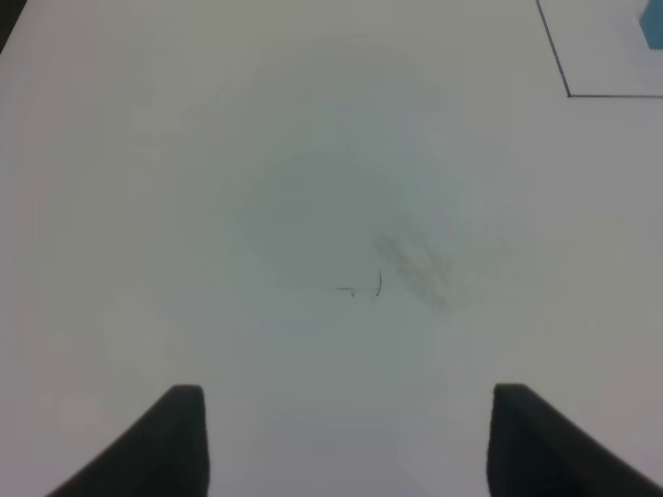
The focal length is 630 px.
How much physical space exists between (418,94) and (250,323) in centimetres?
25.6

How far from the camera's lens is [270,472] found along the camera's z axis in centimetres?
33.9

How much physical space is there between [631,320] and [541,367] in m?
0.07

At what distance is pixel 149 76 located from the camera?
0.54m

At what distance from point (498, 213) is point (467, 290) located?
0.240 ft

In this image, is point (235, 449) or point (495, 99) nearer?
point (235, 449)

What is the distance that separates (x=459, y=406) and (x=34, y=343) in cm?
25.6

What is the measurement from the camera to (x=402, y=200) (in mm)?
460

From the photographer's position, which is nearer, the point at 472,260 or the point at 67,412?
the point at 67,412

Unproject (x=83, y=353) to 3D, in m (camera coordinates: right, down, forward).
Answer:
(-0.149, 0.066, 0.382)

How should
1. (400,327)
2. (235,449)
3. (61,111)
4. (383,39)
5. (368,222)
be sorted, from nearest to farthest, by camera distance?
1. (235,449)
2. (400,327)
3. (368,222)
4. (61,111)
5. (383,39)

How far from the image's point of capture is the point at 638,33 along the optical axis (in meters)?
0.59

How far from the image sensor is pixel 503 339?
0.39 metres

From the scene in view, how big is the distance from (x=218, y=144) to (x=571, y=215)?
26.8 centimetres

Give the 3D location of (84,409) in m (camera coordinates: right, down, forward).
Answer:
(-0.139, 0.094, 0.360)

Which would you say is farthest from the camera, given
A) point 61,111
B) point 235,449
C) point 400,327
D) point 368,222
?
point 61,111

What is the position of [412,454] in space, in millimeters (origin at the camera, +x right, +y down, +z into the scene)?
(45, 114, 345)

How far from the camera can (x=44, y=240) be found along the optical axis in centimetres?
43.3

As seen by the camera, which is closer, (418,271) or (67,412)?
(67,412)

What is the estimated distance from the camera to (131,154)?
1.581 ft

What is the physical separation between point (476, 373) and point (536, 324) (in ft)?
0.18

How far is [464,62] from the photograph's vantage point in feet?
1.84

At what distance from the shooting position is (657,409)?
362mm
